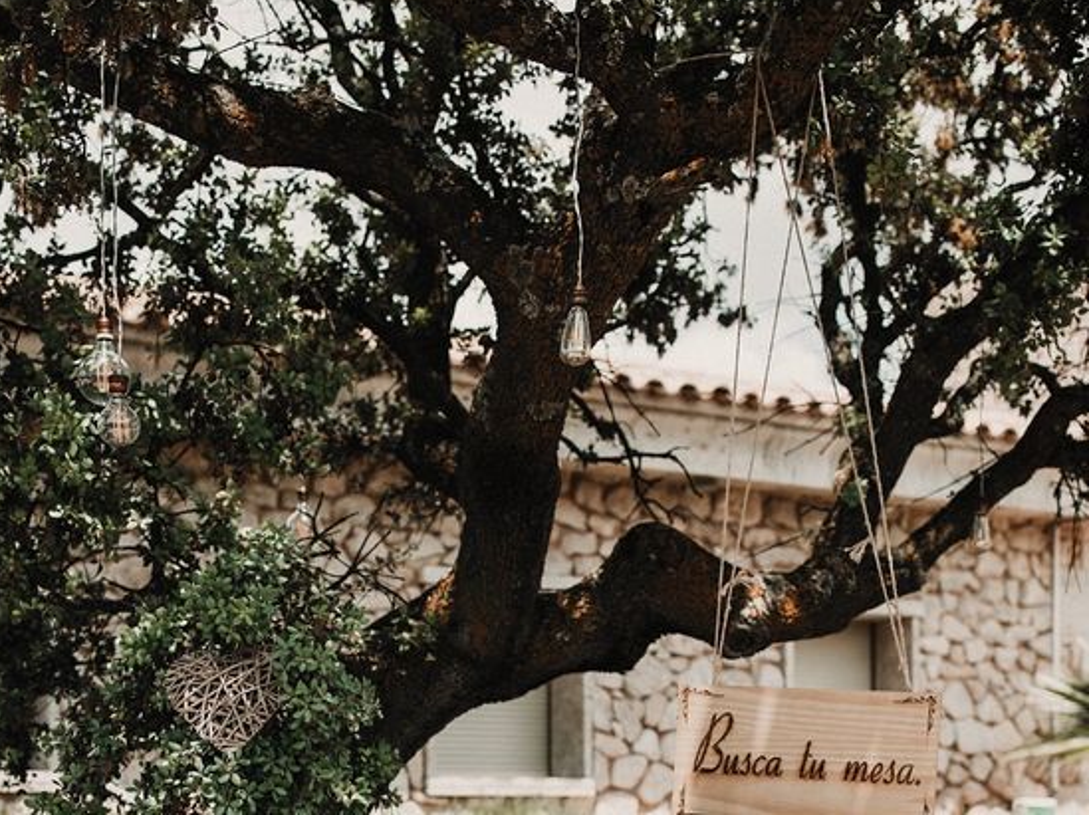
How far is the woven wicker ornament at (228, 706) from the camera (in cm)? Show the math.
Opposite edges: (167, 699), (279, 699)
Real size ≈ 33.1 cm
Size in the image = 279 - 167 = 112 px
Focal length ≈ 1970 px
Depth = focal length * real size / size in the image = 1970 * 33.1 / 112 = 582.2 cm
